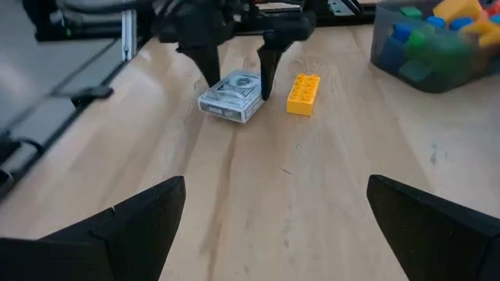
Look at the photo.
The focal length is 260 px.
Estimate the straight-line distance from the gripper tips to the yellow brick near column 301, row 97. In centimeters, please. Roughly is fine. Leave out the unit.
22
